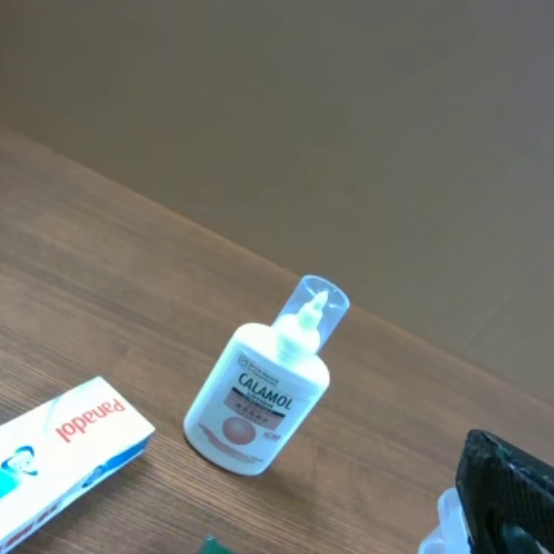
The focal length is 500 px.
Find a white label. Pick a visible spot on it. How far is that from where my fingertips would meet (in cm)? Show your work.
Where the fingertips would meet: at (216, 455), depth ≈ 9.5 cm
White label: at (256, 407), depth ≈ 29.4 cm
Ahead = object depth − fingertip depth = 29.4 − 9.5 = 19.9 cm
Right of the fingertips ≈ 2.1 cm
Down from the fingertips ≈ 4.2 cm
Distance = √(ahead² + right² + down²) = √(19.9² + 2.1² + 4.2²) = 20.4 cm
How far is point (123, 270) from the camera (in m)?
0.471
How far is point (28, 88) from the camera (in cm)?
60.6
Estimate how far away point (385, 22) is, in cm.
49.6
